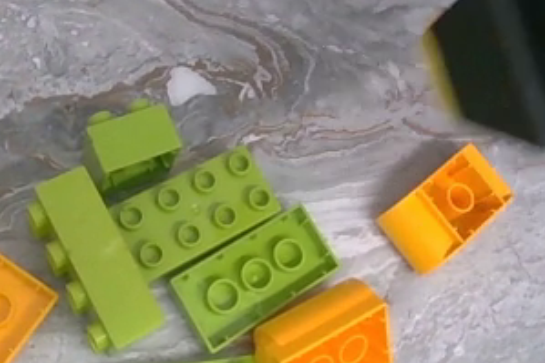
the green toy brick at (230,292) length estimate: 6 cm.
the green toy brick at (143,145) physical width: 3 cm.
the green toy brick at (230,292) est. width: 3 cm.
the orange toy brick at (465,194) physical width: 3 cm.
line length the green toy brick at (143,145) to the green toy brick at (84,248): 4 cm.
